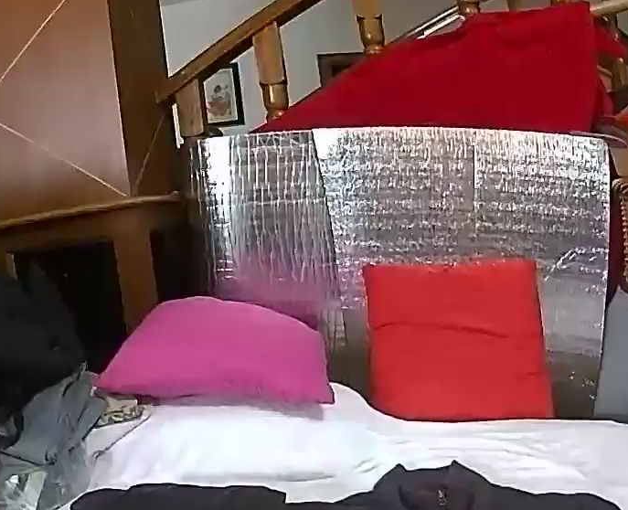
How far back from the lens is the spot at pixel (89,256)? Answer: It's 1167 millimetres away.
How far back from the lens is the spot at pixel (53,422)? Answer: It's 799 millimetres away.
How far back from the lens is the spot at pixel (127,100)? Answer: It's 1173 millimetres away.
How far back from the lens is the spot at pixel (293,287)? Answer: It's 1354 millimetres away.
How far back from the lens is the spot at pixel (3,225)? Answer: It's 1159 millimetres away.
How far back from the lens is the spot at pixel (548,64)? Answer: It's 1220 millimetres away.
